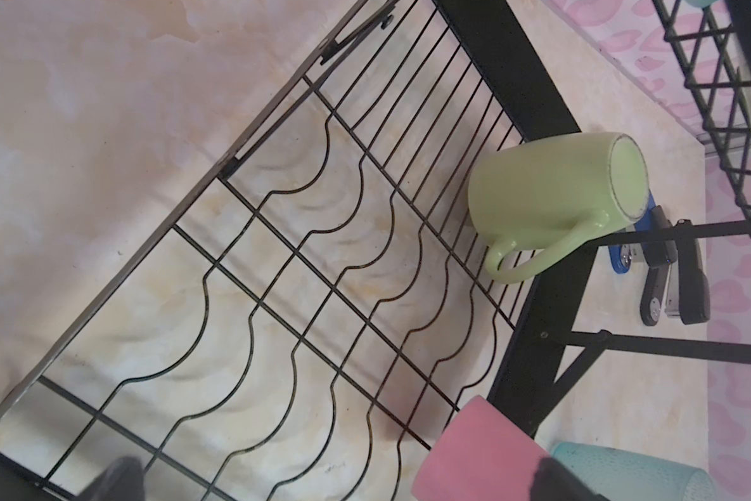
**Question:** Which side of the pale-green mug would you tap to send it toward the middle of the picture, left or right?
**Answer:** right

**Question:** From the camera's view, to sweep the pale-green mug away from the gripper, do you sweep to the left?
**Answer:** no

